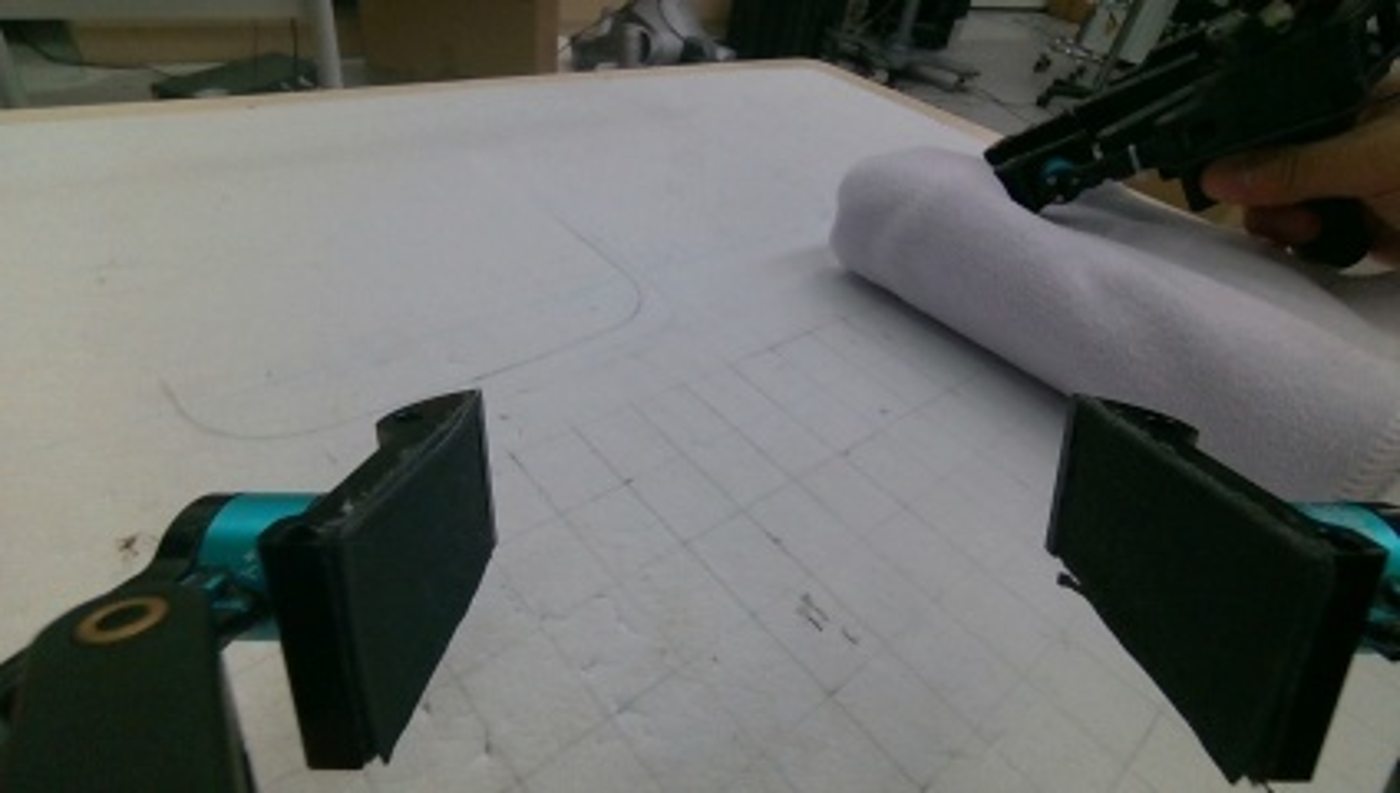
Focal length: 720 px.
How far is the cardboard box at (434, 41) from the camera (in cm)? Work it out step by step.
Physical size ≈ 55.0 cm
Endpoints: (364, 41), (556, 41)
Apparent size = 556 - 364 = 192 px
Distance from the camera = focal length × physical size / apparent size = 720 × 55.0 / 192 = 206.2 cm
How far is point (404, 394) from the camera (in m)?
0.197
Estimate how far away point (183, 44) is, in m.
1.939
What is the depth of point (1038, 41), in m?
4.283
